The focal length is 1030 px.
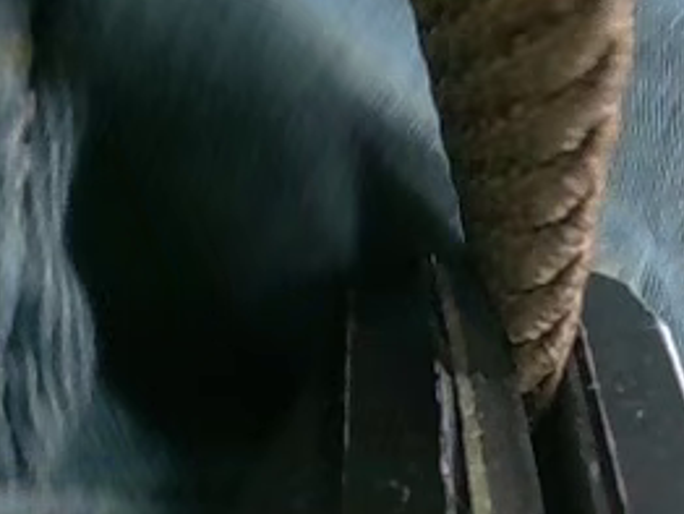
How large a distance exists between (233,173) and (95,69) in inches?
0.52

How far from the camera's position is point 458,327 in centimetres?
7.3

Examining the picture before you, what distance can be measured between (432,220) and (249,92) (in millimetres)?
19

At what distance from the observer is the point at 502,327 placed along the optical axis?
0.240ft

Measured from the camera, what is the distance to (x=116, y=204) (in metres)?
0.078

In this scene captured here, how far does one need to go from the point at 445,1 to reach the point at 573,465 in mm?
30

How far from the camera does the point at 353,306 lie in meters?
0.074

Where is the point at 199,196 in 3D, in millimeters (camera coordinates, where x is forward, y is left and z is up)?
(80, 11, 5)

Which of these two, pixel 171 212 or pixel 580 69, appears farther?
pixel 171 212

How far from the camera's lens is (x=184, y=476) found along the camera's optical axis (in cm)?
8.2

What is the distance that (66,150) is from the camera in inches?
3.02

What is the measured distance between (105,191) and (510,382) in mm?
33

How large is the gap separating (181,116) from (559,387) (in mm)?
35

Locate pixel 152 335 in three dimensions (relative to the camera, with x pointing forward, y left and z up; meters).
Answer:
(0.080, 0.014, -0.006)

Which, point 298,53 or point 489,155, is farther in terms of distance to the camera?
point 298,53

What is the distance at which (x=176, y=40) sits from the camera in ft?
0.272

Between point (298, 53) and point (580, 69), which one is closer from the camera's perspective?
point (580, 69)

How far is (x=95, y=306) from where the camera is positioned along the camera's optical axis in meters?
0.078

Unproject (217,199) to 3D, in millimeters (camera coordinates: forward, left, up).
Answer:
(81, 9, 5)

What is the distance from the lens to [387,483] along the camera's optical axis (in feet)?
0.205

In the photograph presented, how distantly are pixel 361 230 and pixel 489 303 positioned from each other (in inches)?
0.62
